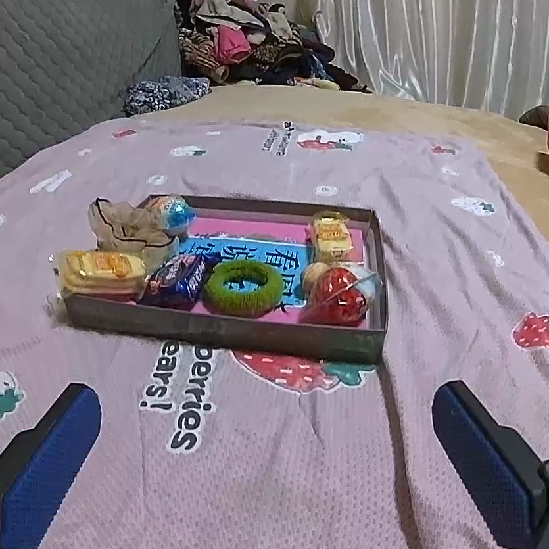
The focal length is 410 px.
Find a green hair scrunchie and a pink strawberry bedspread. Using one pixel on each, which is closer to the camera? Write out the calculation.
Green hair scrunchie: at (241, 303), depth ≈ 36.0 cm
Pink strawberry bedspread: at (296, 517), depth ≈ 20.3 cm
Depths: 20.3 < 36.0
Closer to the camera: pink strawberry bedspread
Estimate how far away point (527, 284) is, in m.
0.40
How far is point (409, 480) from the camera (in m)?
0.21
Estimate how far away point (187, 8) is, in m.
1.75
